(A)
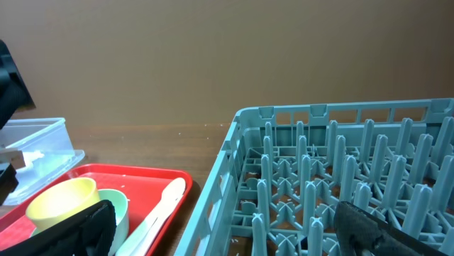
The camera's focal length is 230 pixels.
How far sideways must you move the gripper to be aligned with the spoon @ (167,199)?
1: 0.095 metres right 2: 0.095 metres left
2
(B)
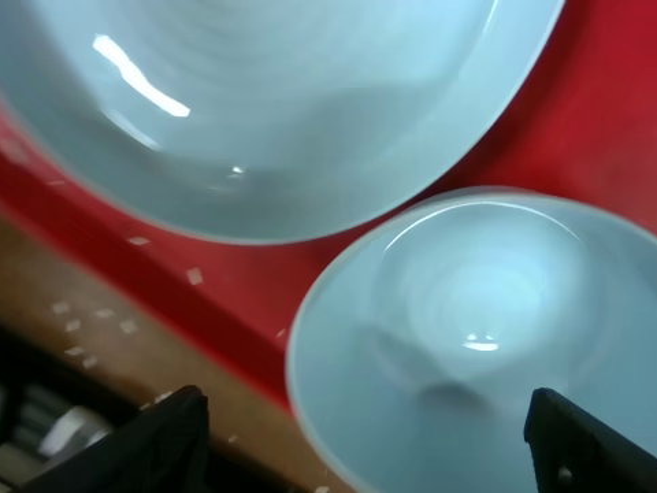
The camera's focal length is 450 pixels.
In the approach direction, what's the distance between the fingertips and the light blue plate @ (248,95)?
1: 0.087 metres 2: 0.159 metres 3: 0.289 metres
1
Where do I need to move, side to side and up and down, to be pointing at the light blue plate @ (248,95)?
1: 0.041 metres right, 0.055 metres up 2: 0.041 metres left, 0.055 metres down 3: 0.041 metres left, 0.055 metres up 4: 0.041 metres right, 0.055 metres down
3
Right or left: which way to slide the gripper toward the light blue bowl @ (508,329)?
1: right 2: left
1
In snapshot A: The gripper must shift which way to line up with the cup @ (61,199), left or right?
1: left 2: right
1
